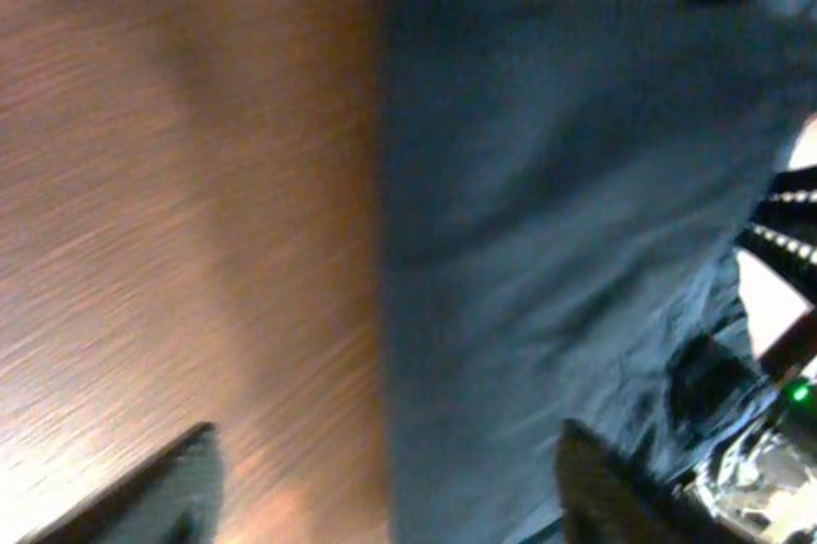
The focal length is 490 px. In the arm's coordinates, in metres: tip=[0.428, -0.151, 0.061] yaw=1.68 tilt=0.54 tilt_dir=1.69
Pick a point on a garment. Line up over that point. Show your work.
Garment: pixel (593, 118)
Spot straight below the gripper: (270, 293)
Offset right in the picture: about 0.118 m
Offset up in the picture: about 0.046 m
Picture right, in the arm's axes = (cos(yaw), sin(yaw)) = (cos(1.68), sin(1.68)) = (-0.109, 0.994)
Picture up, in the arm's axes = (-sin(yaw), cos(yaw)) = (-0.994, -0.109)
Move = offset right * picture right + offset up * picture up = 0.118 * (-0.109, 0.994) + 0.046 * (-0.994, -0.109) = (-0.059, 0.112) m
Goal = tip + move = (0.428, -0.151) + (-0.059, 0.112) = (0.369, -0.039) m
Distance to move = sqrt((-0.059)^2 + 0.112^2) = 0.127 m
Lined up before moving (within 0.02 m)? 0.127 >= 0.02, so no
